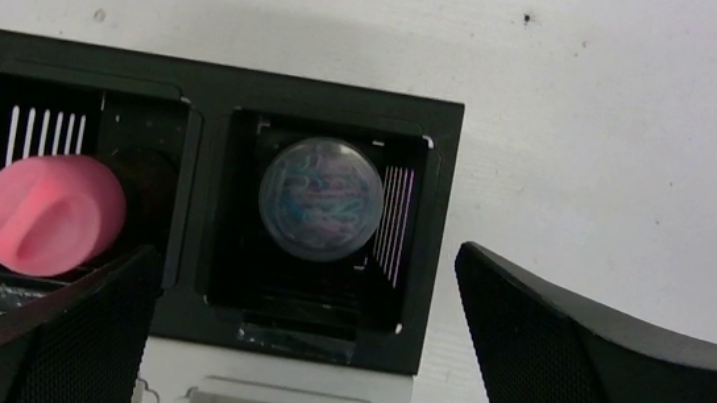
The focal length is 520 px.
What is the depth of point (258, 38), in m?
0.319
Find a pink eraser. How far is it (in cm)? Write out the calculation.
Location: (52, 210)
Opposite edges: (52, 157), (52, 275)
Size in the image = 275 - 157 = 118 px
Actual size: about 4.1 cm
Depth = focal length * actual size / size in the image = 520 * 4.1 / 118 = 18.1 cm
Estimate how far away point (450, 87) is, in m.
0.322
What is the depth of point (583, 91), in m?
0.324
